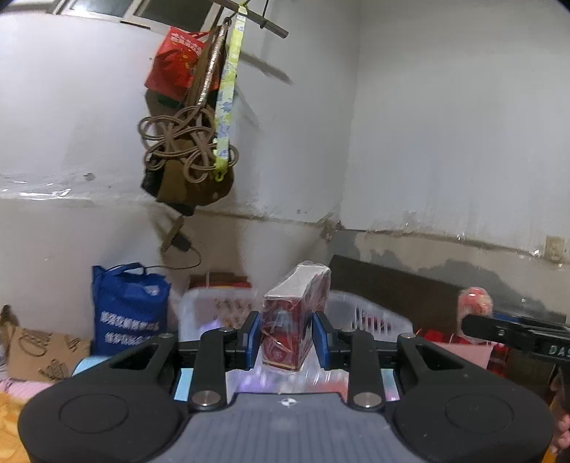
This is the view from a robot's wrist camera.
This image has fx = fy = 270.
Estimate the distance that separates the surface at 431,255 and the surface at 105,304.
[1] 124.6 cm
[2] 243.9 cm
1
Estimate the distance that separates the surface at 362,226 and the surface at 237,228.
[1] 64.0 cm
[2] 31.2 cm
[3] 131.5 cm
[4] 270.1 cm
1
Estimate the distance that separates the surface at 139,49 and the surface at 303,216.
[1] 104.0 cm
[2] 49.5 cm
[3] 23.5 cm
1
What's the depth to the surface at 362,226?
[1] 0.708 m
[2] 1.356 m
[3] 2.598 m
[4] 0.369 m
2
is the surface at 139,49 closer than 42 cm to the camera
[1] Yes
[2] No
2
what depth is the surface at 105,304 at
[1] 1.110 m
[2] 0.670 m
2
